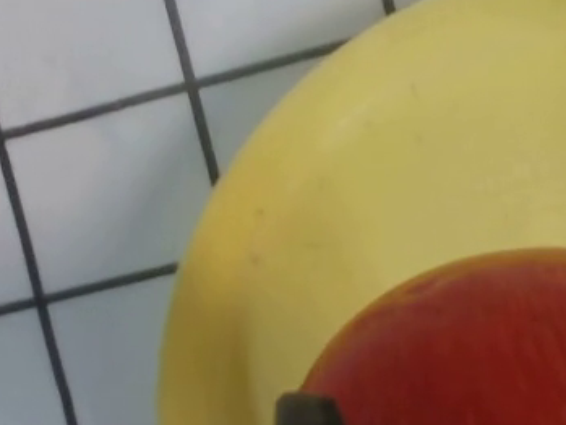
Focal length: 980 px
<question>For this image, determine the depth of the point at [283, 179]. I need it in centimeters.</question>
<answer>22.3</answer>
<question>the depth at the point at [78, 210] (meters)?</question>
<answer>0.237</answer>
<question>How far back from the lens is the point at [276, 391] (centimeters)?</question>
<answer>22.8</answer>
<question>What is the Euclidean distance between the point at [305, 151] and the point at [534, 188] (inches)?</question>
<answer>2.1</answer>
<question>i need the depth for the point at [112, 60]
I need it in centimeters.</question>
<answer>23.7</answer>
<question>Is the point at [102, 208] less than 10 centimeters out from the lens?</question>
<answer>Nope.</answer>
